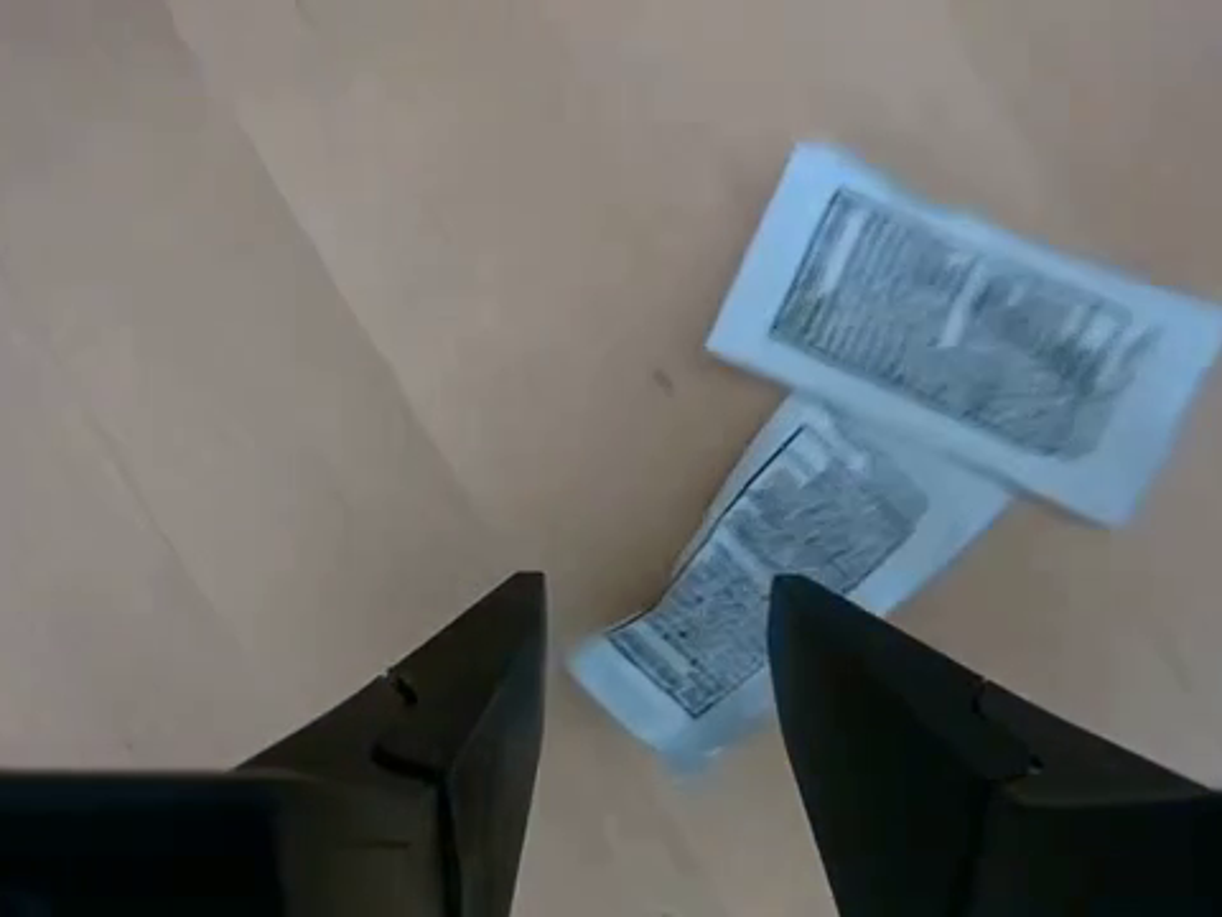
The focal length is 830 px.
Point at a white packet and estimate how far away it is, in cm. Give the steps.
Position in the image: (1029, 360)
Opposite edges: (755, 238), (1177, 423)
Span in the image = sqrt((1177 - 755)^2 + (423 - 238)^2) = 461 px
True span: about 6.3 cm
Depth = focal length * true span / span in the image = 830 * 6.3 / 461 = 11.3 cm
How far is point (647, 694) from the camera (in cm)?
12.3
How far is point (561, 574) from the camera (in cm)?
12.5
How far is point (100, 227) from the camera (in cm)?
13.1
